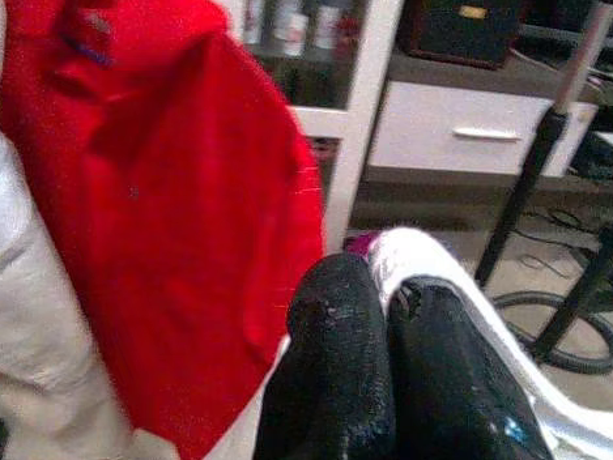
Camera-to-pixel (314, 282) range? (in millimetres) 81 mm
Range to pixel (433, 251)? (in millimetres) 92 mm
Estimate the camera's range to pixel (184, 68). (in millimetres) 397 mm
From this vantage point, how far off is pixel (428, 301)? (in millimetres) 75 mm
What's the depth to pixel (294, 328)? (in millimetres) 74 mm
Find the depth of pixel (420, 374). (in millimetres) 65 mm
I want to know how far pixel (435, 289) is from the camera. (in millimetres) 78 mm
